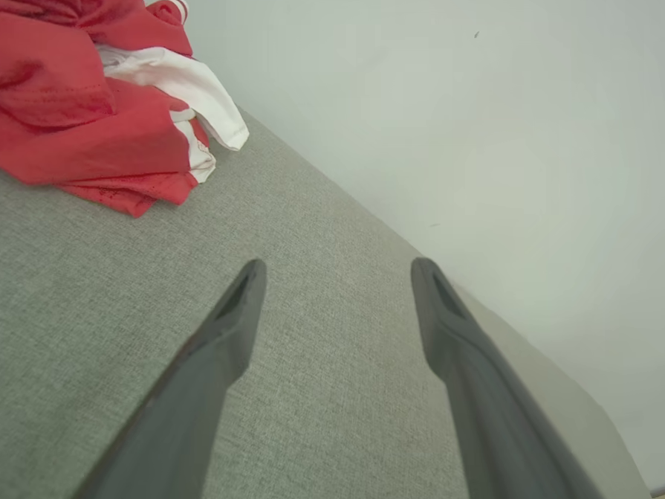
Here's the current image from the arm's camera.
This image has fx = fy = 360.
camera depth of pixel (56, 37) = 176 millimetres
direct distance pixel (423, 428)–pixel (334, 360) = 88 millimetres
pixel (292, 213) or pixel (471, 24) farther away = pixel (471, 24)
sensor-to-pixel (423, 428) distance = 257 millimetres
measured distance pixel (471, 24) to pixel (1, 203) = 560 millimetres
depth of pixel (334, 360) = 242 millimetres
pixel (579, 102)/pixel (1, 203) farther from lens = pixel (579, 102)
